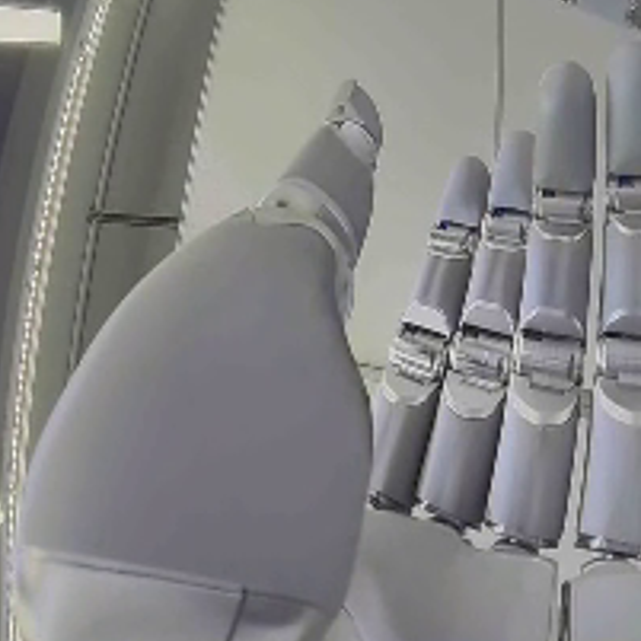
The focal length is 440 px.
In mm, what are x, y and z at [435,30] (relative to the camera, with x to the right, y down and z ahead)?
(278, -557, 921)

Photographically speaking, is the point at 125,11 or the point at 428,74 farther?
the point at 125,11

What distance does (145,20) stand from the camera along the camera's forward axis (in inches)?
63.04

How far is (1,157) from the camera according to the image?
4.736 ft

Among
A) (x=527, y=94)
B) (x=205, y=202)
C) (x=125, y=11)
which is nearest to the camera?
(x=527, y=94)

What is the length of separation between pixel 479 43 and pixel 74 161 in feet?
4.80

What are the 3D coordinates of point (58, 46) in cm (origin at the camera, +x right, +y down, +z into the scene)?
(-100.0, -80.4, 132.2)

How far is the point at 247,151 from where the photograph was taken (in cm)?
113.4

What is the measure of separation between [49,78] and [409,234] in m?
1.40

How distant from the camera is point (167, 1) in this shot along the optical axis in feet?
5.09

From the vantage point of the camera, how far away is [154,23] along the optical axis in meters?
1.58

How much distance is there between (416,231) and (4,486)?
1.58m

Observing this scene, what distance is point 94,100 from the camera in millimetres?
1501

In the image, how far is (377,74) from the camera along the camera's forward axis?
3.224 feet

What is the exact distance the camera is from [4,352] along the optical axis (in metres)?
1.34

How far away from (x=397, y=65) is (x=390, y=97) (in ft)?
0.23

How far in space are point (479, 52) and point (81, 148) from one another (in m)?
1.46

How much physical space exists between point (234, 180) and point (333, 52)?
0.39 meters

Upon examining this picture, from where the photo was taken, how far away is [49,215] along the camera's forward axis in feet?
4.50

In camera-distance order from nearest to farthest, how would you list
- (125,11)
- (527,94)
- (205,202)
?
(527,94) → (205,202) → (125,11)

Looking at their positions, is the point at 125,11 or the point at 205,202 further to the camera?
the point at 125,11

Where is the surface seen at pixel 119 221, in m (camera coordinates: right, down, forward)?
(-0.818, -0.308, 1.628)
